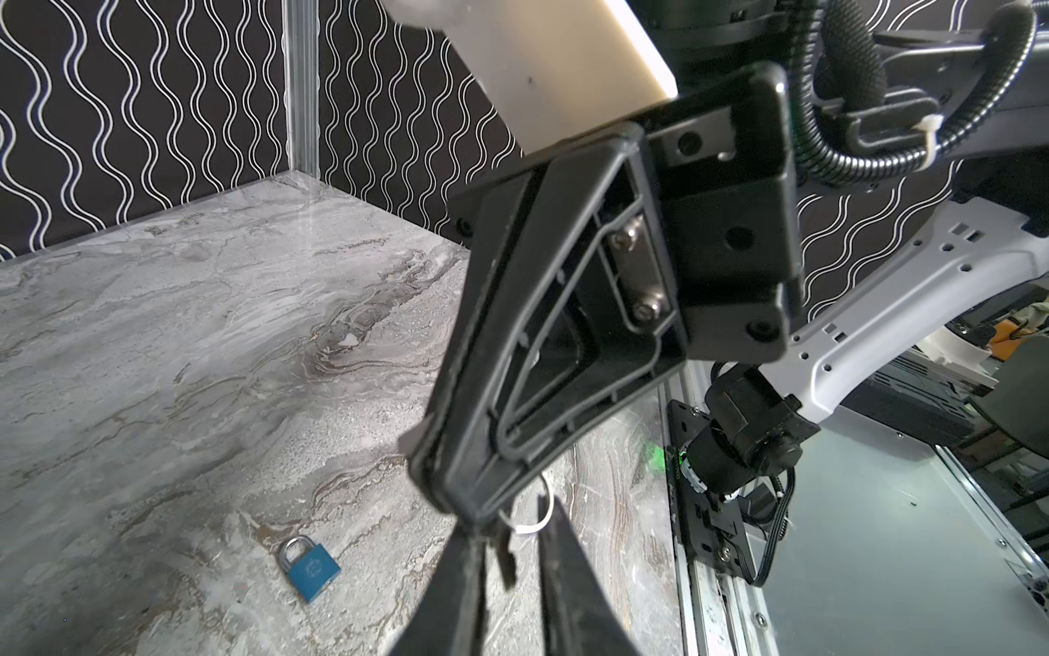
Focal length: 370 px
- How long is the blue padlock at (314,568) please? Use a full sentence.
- The span of the blue padlock at (314,568) along its longest direction is 43 mm.
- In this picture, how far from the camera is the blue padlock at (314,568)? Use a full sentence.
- The blue padlock at (314,568) lies at roughly 257 mm from the camera.
